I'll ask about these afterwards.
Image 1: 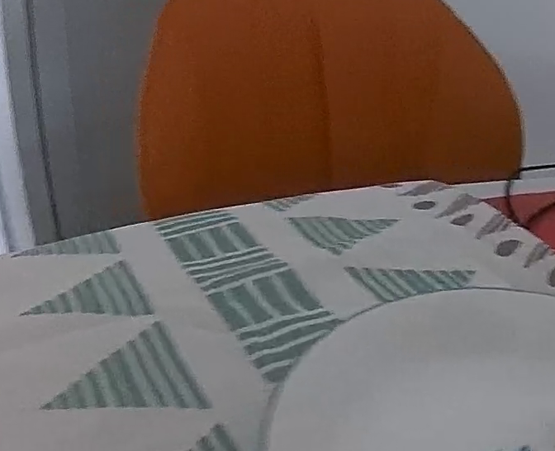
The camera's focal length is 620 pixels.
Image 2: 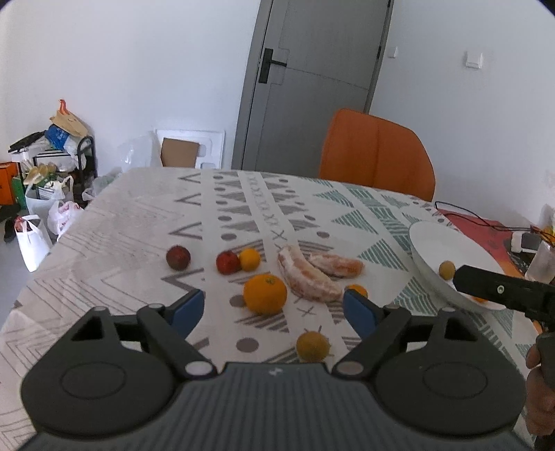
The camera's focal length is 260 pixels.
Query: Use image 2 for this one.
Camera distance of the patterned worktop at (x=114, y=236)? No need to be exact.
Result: 27 cm
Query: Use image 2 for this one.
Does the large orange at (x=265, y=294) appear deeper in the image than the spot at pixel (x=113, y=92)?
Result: No
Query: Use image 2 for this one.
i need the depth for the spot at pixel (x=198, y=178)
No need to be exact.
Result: 43 cm
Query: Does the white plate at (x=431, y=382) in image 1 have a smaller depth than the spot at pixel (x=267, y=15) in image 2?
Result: Yes
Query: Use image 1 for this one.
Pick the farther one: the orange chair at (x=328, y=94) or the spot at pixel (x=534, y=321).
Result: The orange chair at (x=328, y=94)
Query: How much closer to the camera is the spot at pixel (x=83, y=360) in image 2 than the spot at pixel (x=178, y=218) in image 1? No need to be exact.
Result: 39 cm
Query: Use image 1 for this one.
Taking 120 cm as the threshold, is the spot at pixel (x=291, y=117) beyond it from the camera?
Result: No
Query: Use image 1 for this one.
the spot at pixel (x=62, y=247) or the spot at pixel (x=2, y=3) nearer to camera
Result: The spot at pixel (x=62, y=247)
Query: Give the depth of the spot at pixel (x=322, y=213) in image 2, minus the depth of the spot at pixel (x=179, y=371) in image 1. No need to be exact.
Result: 12 cm
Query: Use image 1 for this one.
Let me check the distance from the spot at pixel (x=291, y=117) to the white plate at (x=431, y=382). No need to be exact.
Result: 49 cm
